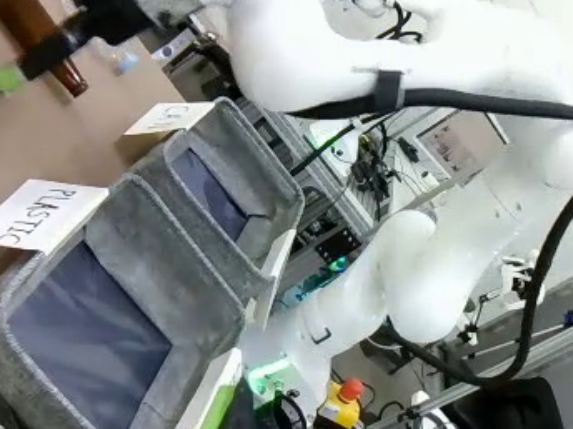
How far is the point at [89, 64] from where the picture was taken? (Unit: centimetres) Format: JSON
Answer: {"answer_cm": 86.8}
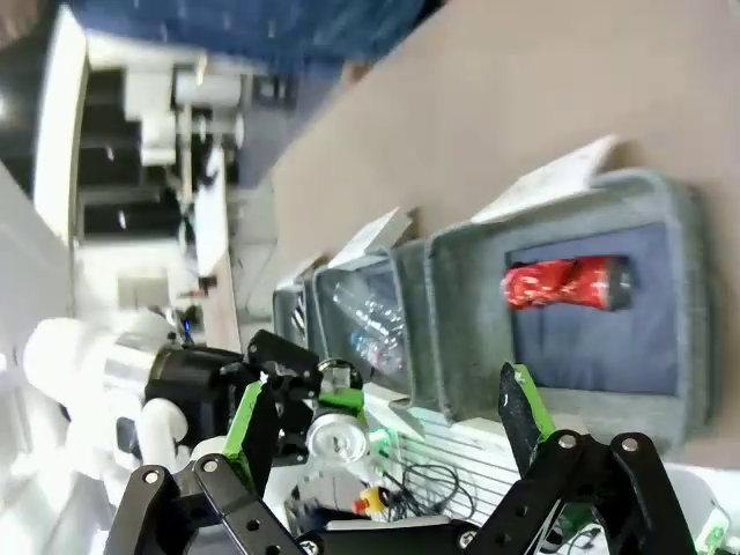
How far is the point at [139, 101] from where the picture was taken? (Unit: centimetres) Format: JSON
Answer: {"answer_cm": 421.8}
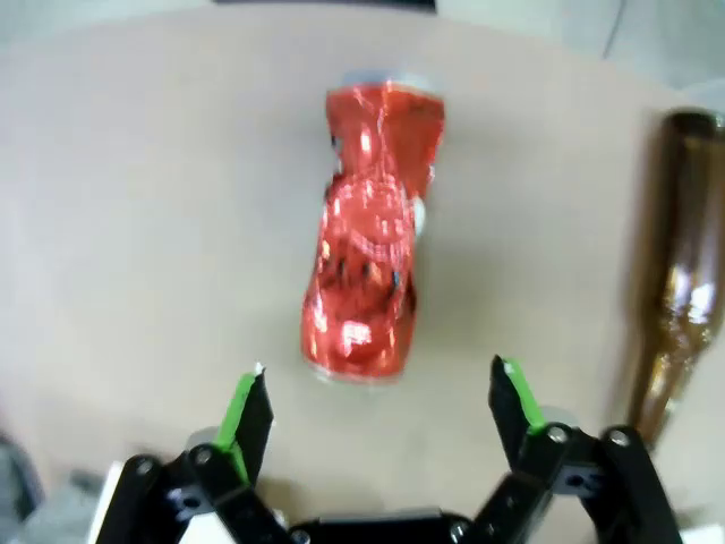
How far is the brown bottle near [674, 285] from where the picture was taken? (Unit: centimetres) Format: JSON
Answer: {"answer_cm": 16.3}
